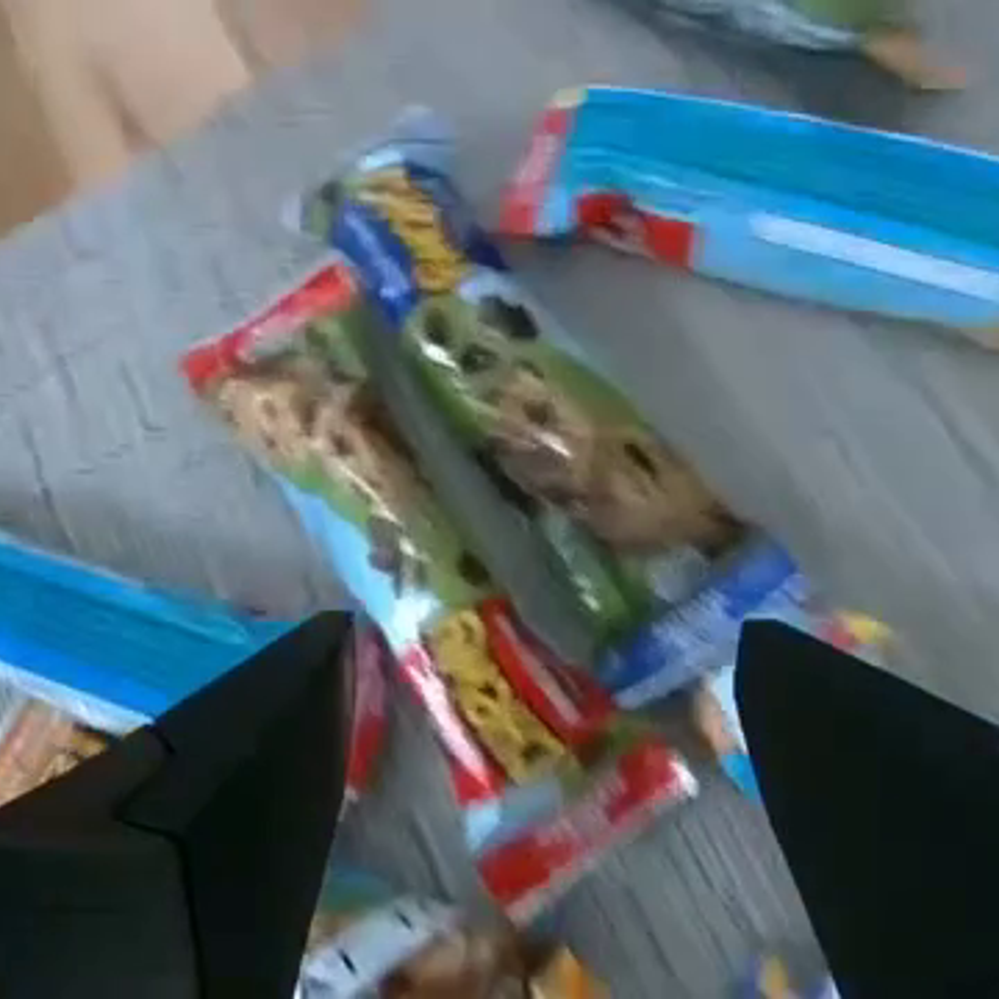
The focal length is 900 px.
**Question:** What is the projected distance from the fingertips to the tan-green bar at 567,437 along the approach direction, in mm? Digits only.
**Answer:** 77

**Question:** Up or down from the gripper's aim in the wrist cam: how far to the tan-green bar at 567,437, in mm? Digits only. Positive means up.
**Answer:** 7

